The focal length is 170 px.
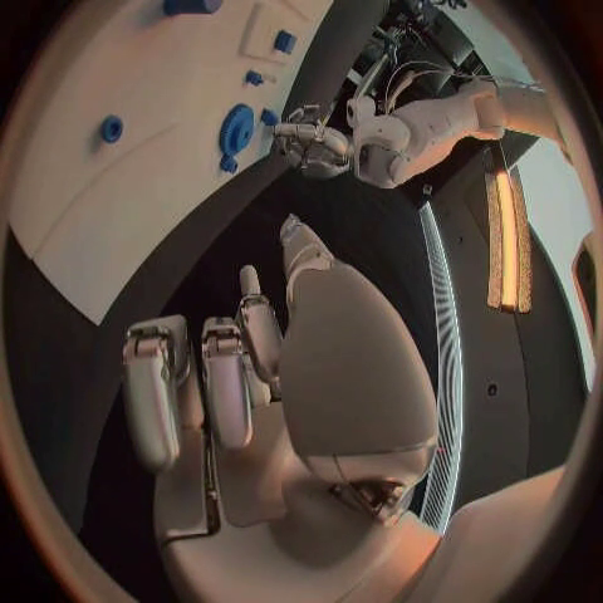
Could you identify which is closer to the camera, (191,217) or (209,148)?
(209,148)

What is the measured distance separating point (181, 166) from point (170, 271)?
14.6 cm

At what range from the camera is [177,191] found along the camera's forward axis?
0.494ft

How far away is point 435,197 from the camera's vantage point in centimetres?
199.4

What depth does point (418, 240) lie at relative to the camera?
1.71m

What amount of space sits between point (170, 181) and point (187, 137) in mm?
41

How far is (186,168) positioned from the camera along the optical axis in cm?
14.3

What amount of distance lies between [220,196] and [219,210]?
1.16 inches

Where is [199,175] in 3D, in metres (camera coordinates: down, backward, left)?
(-0.130, -0.171, 0.126)

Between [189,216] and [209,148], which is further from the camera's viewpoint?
[189,216]

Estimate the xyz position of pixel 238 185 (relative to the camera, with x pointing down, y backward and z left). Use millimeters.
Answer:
(-189, -298, 121)

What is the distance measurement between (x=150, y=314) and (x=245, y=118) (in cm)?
27.4

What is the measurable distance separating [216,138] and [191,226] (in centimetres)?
11.7

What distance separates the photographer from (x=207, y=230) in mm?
287

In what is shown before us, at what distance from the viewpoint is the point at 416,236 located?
1704 millimetres

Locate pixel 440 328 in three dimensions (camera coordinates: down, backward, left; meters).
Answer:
(0.195, -1.197, -1.292)

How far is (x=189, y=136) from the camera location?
118mm

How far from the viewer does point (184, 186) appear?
0.16 metres

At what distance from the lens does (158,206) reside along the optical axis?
0.13 m
